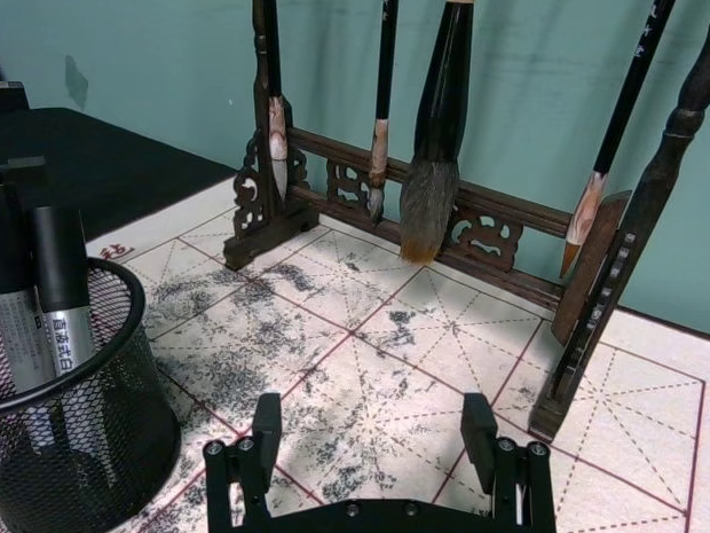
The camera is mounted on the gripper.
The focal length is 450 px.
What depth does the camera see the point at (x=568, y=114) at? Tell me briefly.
Its depth is about 12.1 in.
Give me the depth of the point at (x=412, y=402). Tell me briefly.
Roughly 10.3 in from the viewpoint.
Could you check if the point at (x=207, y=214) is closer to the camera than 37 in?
Yep
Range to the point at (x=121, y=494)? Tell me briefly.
7.7 in, roughly.
